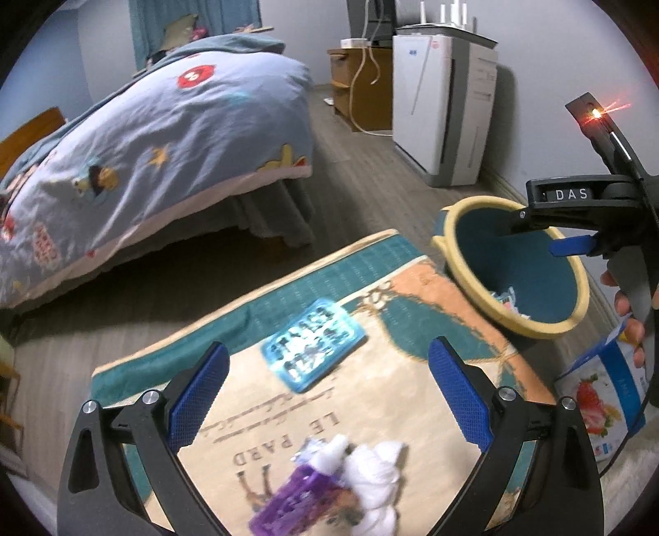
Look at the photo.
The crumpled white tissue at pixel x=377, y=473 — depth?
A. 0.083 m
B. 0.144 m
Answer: B. 0.144 m
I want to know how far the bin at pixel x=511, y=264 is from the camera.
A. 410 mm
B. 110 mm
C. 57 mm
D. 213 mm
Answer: A. 410 mm
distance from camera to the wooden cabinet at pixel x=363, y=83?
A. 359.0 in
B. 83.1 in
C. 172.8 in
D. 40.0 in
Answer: D. 40.0 in
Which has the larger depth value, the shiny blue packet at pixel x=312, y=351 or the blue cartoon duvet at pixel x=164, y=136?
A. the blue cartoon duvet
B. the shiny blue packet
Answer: A. the blue cartoon duvet
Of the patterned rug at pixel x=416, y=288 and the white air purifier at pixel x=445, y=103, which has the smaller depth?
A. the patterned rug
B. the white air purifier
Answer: A. the patterned rug
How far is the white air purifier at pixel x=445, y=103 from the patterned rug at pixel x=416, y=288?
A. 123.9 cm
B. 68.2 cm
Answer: B. 68.2 cm
